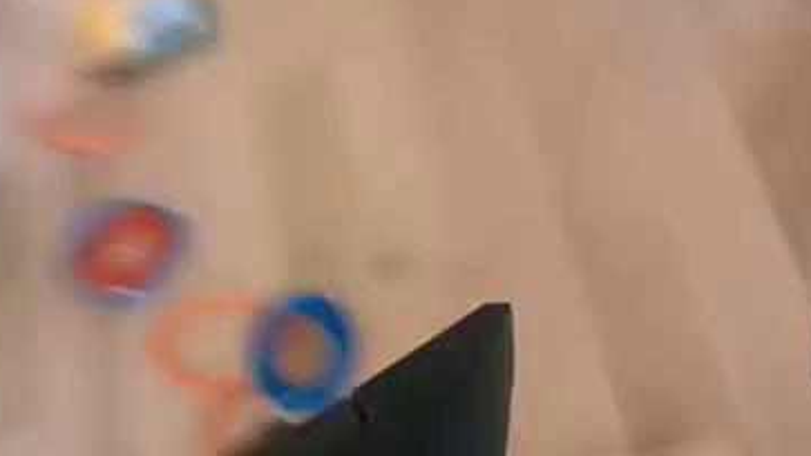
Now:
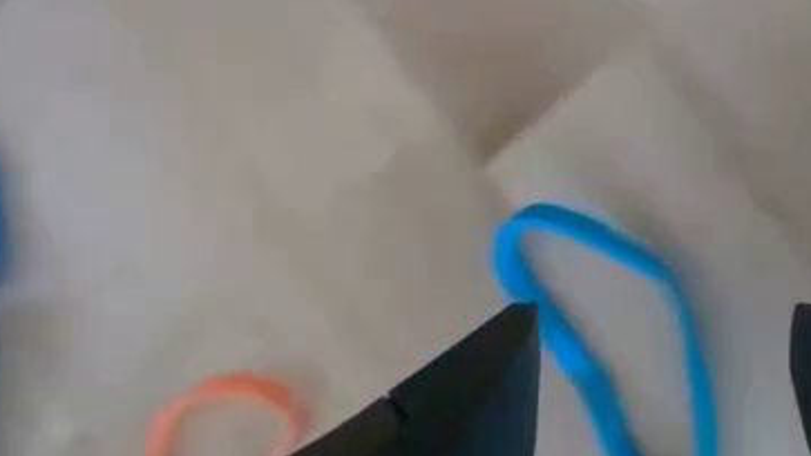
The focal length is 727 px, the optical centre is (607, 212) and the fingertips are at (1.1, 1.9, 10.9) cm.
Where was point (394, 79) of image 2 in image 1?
[602, 396]
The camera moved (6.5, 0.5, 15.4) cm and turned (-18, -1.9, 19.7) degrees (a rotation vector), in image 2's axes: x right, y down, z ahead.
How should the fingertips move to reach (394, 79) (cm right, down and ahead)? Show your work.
In image 1: (602, 396)
Lens distortion: small
With the camera's turn undone = (602, 396) rotated by (18, 1.9, -19.7) degrees = (648, 155)
Shift in x = 648 - 394 = 254 px
Pixels from centre = 648 - 607 = 41 px
Depth = (focal length × move right - pixels from centre × move ahead) / shift = (727 × 6.5 - 41 × 15.4) / 254 = (4725.5 - 631.4) / 254 = 4094.1 / 254 = 16.1 cm
Right of the camera = (x - centre x) × depth / focal length = (394 - 607) × 16.1 / 727 = -4.7 cm
Down from the camera = (y - centre y) × depth / focal length = (79 - 212) × 16.1 / 727 = -2.9 cm
Offset = (right, down, depth) - fingertips = (-4.7, -2.9, 16.1) - (1.1, 1.9, 10.9) = (-5.8, -4.8, 5.2) cm
Is that point where the fingertips would close? no
